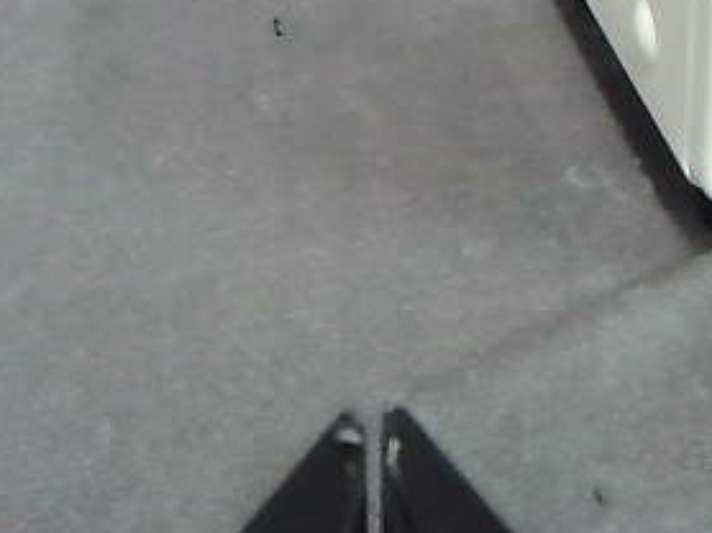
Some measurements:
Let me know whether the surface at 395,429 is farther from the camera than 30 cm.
No

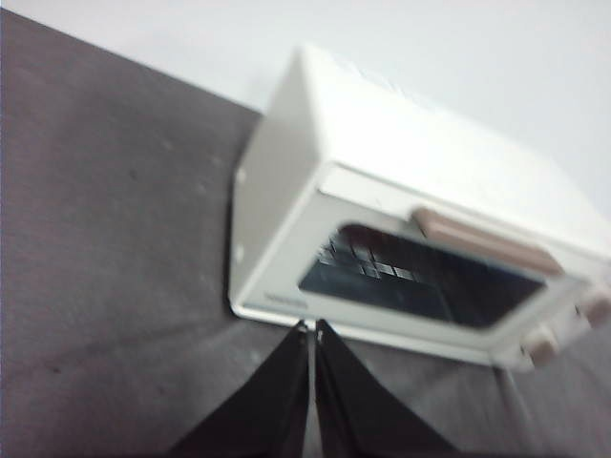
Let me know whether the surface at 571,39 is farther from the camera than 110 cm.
No

